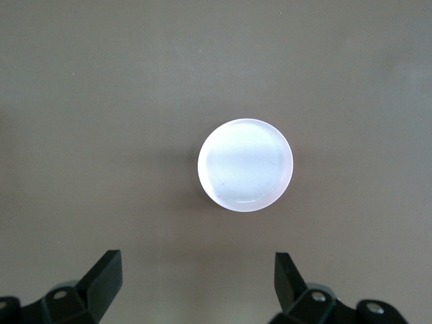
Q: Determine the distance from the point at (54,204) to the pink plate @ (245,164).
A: 15.7 in.
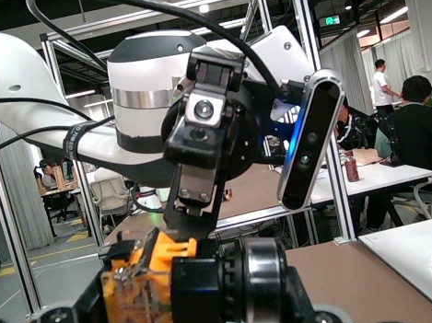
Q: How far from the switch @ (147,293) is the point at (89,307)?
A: 0.8 in.
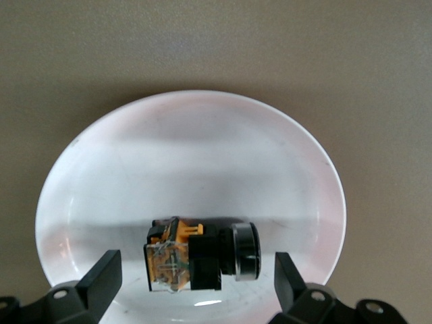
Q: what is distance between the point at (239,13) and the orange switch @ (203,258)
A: 5.3 in.
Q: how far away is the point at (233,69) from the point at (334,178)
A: 3.4 in.
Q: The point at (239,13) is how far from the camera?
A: 5.4 in.
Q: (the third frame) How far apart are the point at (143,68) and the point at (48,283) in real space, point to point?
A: 6.1 in.
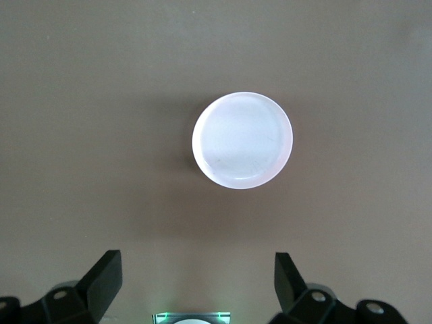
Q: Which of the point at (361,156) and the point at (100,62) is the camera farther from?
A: The point at (361,156).
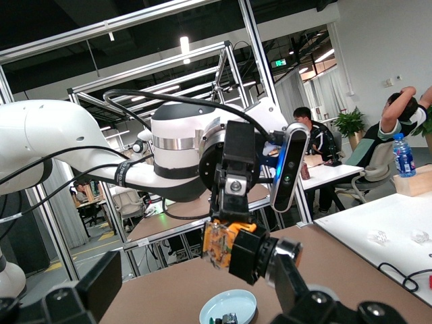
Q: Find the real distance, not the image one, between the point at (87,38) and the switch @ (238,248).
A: 52.9 in.
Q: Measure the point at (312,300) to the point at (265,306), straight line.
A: 31.5 in.
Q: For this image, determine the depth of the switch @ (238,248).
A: 9.1 in.
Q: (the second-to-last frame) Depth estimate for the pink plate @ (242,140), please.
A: 19.5 in.
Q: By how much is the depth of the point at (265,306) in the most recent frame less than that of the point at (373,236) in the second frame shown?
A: 18.9 in.
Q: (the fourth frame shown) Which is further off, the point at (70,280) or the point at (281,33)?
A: The point at (70,280).
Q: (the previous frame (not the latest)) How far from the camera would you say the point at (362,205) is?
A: 21.7 in.
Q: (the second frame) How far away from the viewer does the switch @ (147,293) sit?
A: 5.0 in.
